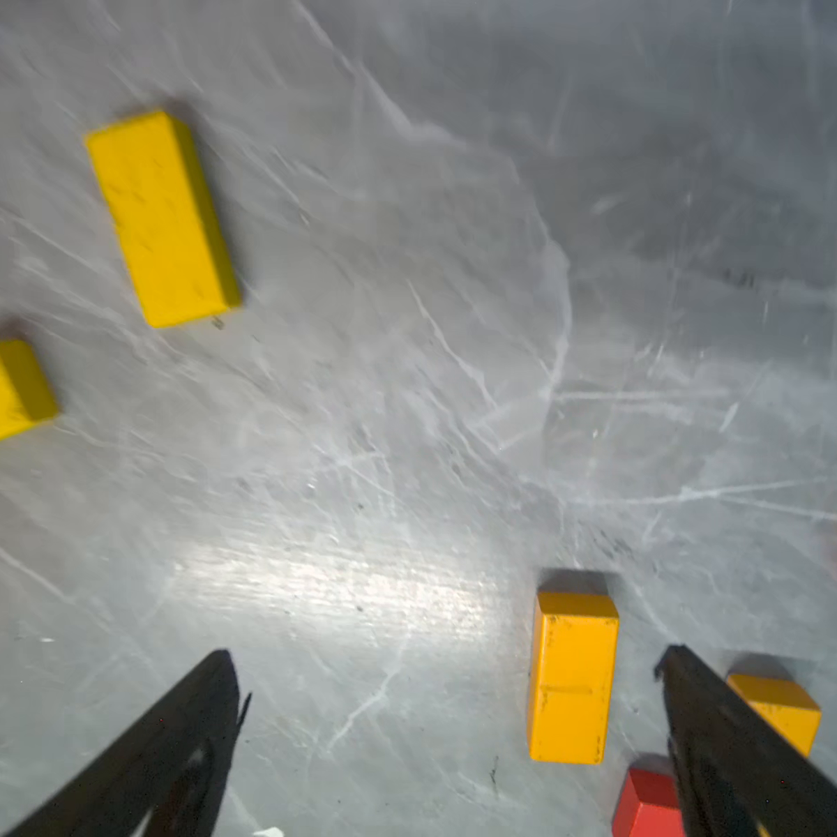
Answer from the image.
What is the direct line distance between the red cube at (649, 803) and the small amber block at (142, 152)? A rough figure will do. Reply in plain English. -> Around 12 inches.
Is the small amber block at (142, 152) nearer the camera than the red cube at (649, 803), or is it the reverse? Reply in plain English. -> The nearer one is the small amber block.
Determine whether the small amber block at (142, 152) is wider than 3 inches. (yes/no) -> No
